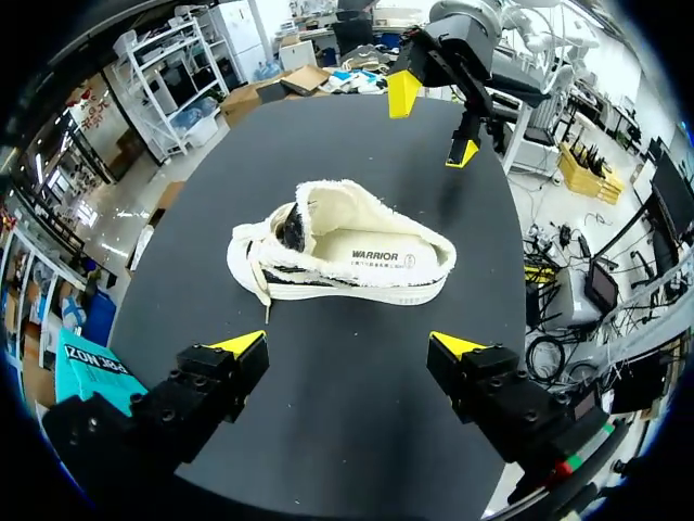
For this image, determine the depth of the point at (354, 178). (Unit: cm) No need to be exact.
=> Roughly 35 centimeters
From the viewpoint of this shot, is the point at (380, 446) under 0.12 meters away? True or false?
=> False
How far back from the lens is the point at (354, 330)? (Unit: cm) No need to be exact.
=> Roughly 24 centimeters
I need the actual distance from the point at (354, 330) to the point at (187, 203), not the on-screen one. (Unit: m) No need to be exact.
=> Roughly 0.43 meters
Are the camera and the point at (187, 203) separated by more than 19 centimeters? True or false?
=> True
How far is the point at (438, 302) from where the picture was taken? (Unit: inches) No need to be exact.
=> Roughly 9 inches
